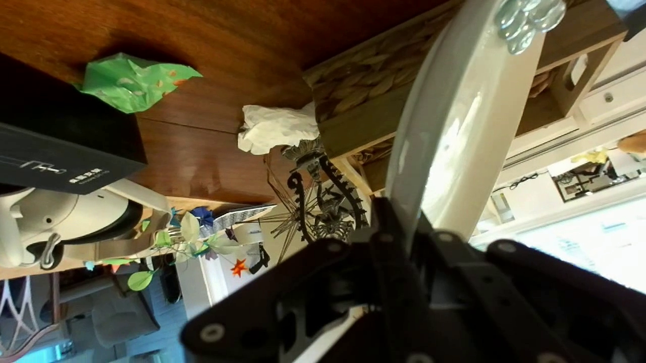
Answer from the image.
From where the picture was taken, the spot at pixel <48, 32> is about 28.0 cm away.
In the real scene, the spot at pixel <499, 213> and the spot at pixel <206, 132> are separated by 208.0 cm, point to point.
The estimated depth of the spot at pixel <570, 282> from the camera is 10.3 cm.
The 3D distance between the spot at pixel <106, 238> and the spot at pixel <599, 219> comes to 240.9 cm.
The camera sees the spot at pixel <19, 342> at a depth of 162.1 cm.
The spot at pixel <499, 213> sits 219.9 cm from the camera.
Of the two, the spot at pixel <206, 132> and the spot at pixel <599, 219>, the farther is the spot at pixel <599, 219>.
